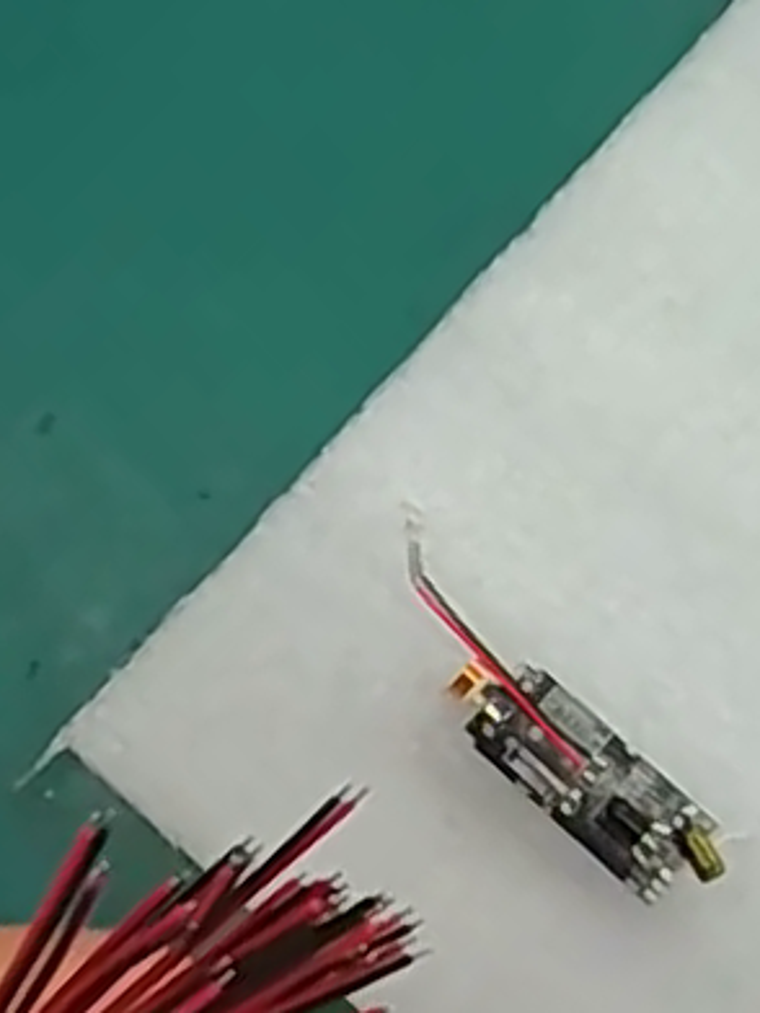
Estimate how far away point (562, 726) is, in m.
0.20
